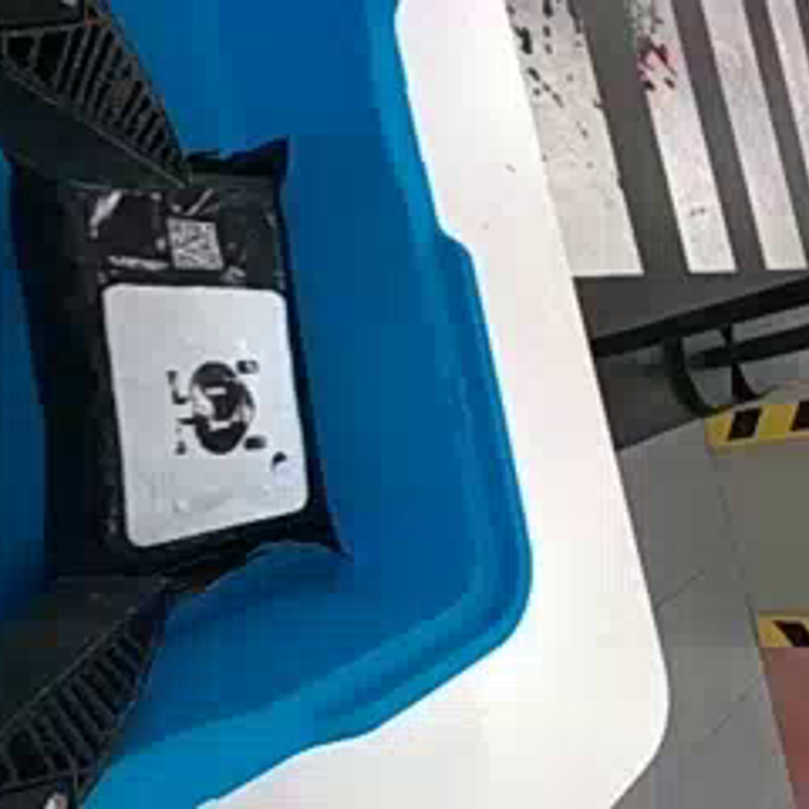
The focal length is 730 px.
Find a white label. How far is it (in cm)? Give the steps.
Location: (203, 362)
Edge pixels: (196, 287), (219, 525)
Apparent span = sqrt((219 - 196)^2 + (525 - 287)^2) = 239 px
Actual span: about 6.4 cm
Distance from the camera = focal length * actual span / apparent span = 730 * 6.4 / 239 = 19.5 cm
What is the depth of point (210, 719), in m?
0.152
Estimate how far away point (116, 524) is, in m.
0.172
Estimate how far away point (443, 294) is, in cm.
22.3
